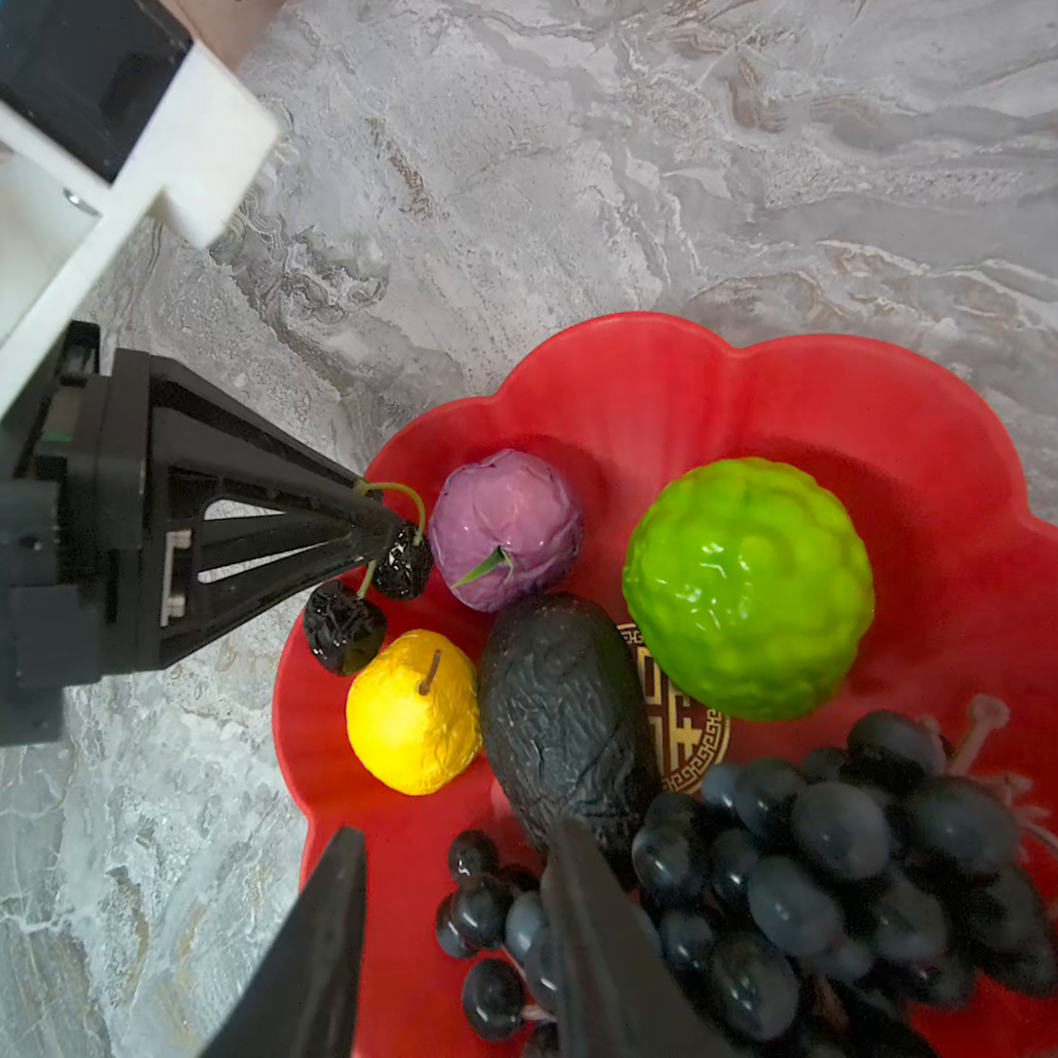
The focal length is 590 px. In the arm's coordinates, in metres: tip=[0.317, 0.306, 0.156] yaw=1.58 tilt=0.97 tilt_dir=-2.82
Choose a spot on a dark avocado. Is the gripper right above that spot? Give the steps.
Dark avocado: pixel (565, 733)
Going straight down, the gripper lands at: (605, 829)
Gap right in the picture ~ 0.001 m
Gap up in the picture ~ 0.026 m
Picture right, in the arm's axes = (cos(yaw), sin(yaw)) = (cos(1.58), sin(1.58)) = (-0.009, 1.000)
Picture up, in the arm's axes = (-sin(yaw), cos(yaw)) = (-1.000, -0.009)
Move = gap right * picture right + gap up * picture up = 0.001 * (-0.009, 1.000) + 0.026 * (-1.000, -0.009) = (-0.026, 0.001) m
New position = tip + move = (0.317, 0.306) + (-0.026, 0.001) = (0.291, 0.307) m
Distance to move = sqrt((-0.026)**2 + 0.001**2) = 0.026 m
Lined up (within 0.02 m)? 0.026 >= 0.02, so no
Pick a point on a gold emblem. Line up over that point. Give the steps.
Gold emblem: pixel (689, 729)
Going straight down, the gripper lands at: (605, 829)
Gap right in the picture ~ 0.033 m
Gap up in the picture ~ 0.030 m
Picture right, in the arm's axes = (cos(yaw), sin(yaw)) = (cos(1.58), sin(1.58)) = (-0.009, 1.000)
Picture up, in the arm's axes = (-sin(yaw), cos(yaw)) = (-1.000, -0.009)
Move = gap right * picture right + gap up * picture up = 0.033 * (-0.009, 1.000) + 0.030 * (-1.000, -0.009) = (-0.030, 0.033) m
New position = tip + move = (0.317, 0.306) + (-0.030, 0.033) = (0.287, 0.339) m
Distance to move = sqrt((-0.030)**2 + 0.033**2) = 0.045 m
Already lined up (within 0.02 m)? 0.045 >= 0.02, so no
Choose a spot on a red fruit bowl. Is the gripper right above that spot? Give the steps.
Red fruit bowl: pixel (1012, 614)
Going straight down, the gripper lands at: (605, 829)
Gap right in the picture ~ 0.120 m
Gap up in the picture ~ 0.050 m
Picture right, in the arm's axes = (cos(yaw), sin(yaw)) = (cos(1.58), sin(1.58)) = (-0.009, 1.000)
Picture up, in the arm's axes = (-sin(yaw), cos(yaw)) = (-1.000, -0.009)
Move = gap right * picture right + gap up * picture up = 0.120 * (-0.009, 1.000) + 0.050 * (-1.000, -0.009) = (-0.051, 0.120) m
New position = tip + move = (0.317, 0.306) + (-0.051, 0.120) = (0.266, 0.426) m
Distance to move = sqrt((-0.051)**2 + 0.120**2) = 0.130 m
Lined up (within 0.02 m)? 0.130 >= 0.02, so no
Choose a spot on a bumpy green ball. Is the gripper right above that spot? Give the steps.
Bumpy green ball: pixel (748, 578)
Going straight down, the gripper lands at: (605, 829)
Gap right in the picture ~ 0.057 m
Gap up in the picture ~ 0.056 m
Picture right, in the arm's axes = (cos(yaw), sin(yaw)) = (cos(1.58), sin(1.58)) = (-0.009, 1.000)
Picture up, in the arm's axes = (-sin(yaw), cos(yaw)) = (-1.000, -0.009)
Move = gap right * picture right + gap up * picture up = 0.057 * (-0.009, 1.000) + 0.056 * (-1.000, -0.009) = (-0.057, 0.056) m
New position = tip + move = (0.317, 0.306) + (-0.057, 0.056) = (0.260, 0.362) m
Distance to move = sqrt((-0.057)**2 + 0.056**2) = 0.080 m
Lined up (within 0.02 m)? 0.080 >= 0.02, so no
